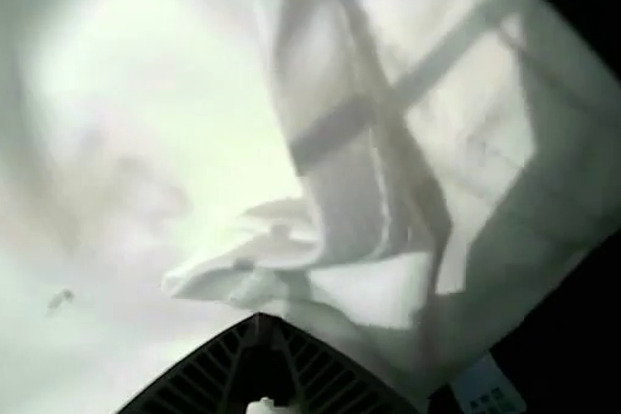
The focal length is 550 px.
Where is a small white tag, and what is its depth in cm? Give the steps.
Location: (488, 397)
Edges: (463, 411), (509, 380)
Size in the image = √((509 − 463)² + (411 − 380)²) = 55 px
Physical size ≈ 1.5 cm
Distance = focal length × physical size / size in the image = 550 × 1.5 / 55 = 15.0 cm
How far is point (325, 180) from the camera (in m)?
0.121
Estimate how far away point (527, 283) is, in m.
0.128
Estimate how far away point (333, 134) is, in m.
0.117
